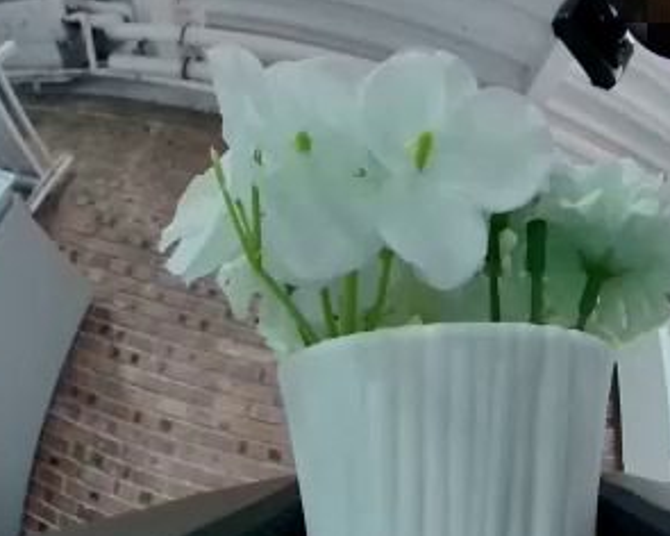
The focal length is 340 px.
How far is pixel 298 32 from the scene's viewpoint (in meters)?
1.643

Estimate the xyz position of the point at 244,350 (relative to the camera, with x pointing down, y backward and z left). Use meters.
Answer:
(0.273, -1.174, 0.313)

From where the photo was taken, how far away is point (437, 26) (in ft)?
4.652

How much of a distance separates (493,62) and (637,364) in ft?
5.150

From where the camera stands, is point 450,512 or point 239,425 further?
point 239,425

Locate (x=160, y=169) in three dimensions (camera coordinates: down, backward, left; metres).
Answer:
(-0.444, -1.561, 0.796)

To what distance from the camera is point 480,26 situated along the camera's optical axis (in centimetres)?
134.2

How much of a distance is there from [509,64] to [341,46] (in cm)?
83.6

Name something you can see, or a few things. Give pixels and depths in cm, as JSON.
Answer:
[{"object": "ribbed vase", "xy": [444, 462], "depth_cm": 5.7}]

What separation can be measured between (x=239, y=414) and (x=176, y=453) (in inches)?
9.32

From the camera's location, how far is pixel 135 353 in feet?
3.789

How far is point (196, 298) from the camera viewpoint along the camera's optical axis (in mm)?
1262

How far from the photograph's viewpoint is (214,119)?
1.746 meters

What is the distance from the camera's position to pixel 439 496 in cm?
5.6

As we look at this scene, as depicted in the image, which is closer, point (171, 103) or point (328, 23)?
point (328, 23)

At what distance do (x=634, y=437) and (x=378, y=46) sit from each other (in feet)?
6.959

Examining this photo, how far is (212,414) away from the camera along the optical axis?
1067 mm

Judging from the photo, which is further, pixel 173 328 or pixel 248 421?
pixel 173 328
